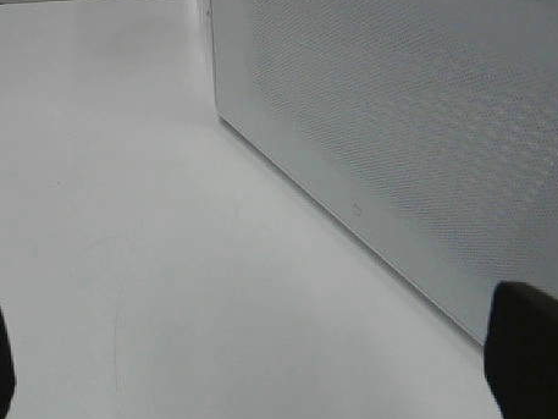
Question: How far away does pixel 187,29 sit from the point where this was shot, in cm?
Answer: Maybe 64.4 cm.

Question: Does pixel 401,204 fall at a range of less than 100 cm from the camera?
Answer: Yep

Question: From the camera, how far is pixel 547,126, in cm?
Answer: The camera is 28.0 cm from pixel 547,126.

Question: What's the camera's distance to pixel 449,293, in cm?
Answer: Roughly 39.9 cm from the viewpoint.

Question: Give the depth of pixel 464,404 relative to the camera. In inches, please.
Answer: It's roughly 15.0 in from the lens.

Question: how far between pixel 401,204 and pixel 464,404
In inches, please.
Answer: ~5.1 in

